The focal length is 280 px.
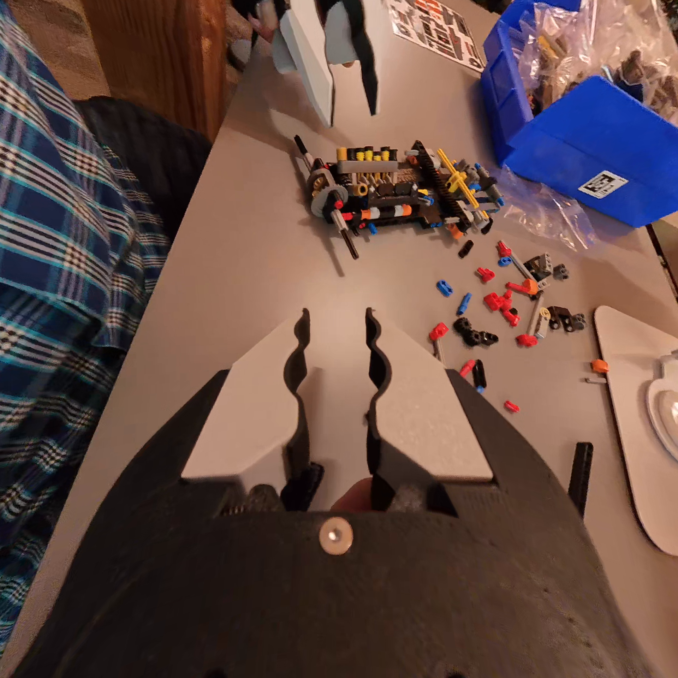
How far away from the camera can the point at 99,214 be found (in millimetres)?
144

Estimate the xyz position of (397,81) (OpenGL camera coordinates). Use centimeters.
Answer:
(6.8, 30.0, -33.1)

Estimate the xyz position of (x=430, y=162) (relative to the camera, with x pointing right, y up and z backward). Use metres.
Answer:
(0.086, 0.166, -0.267)

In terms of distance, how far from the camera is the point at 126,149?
0.27 meters

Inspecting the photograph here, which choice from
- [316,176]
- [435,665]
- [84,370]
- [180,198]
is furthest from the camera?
[180,198]

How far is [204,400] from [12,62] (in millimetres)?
159

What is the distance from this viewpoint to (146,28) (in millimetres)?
448

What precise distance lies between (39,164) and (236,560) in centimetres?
14.9

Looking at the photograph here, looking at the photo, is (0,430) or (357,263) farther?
(357,263)

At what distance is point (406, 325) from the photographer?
215 mm

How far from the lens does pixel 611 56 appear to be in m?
0.27

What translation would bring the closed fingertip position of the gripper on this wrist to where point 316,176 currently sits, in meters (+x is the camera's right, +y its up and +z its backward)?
(-0.017, 0.104, -0.055)

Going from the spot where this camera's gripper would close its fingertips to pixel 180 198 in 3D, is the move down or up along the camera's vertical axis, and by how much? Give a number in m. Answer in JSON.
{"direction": "up", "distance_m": 0.129}

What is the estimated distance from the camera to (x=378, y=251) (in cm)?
23.1

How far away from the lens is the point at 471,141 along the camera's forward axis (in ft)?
1.12

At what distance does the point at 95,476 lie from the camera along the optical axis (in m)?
0.13

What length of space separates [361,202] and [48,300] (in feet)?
0.61

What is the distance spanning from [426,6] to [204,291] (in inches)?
22.87

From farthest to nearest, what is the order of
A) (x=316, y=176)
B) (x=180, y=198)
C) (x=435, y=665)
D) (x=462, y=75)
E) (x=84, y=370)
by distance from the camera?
1. (x=462, y=75)
2. (x=180, y=198)
3. (x=316, y=176)
4. (x=84, y=370)
5. (x=435, y=665)

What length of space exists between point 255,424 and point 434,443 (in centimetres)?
4.5

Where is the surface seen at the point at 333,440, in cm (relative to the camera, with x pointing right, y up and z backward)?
(-0.3, -6.0, -16.8)

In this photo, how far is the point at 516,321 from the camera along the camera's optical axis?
25.1cm

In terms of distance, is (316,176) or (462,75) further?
(462,75)

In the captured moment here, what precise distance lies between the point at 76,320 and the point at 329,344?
125 millimetres

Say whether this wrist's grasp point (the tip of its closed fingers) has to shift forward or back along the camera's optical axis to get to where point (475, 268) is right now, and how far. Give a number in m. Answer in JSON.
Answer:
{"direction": "forward", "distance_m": 0.112}

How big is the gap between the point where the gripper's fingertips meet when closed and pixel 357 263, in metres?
0.08

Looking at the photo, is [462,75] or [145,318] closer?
[145,318]
